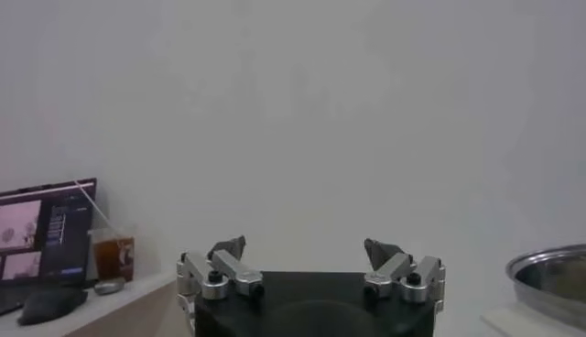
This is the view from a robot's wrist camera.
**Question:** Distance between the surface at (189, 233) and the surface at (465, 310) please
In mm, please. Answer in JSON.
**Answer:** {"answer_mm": 626}

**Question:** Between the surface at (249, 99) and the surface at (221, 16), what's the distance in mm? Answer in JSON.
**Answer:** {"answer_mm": 227}

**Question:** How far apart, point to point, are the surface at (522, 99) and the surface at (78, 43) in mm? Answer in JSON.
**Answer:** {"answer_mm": 1097}

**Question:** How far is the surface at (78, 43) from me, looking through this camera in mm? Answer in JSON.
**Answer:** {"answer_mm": 805}

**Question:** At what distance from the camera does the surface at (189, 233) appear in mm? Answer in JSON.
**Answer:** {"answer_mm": 714}

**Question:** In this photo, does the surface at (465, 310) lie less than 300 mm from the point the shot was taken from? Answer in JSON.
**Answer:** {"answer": false}

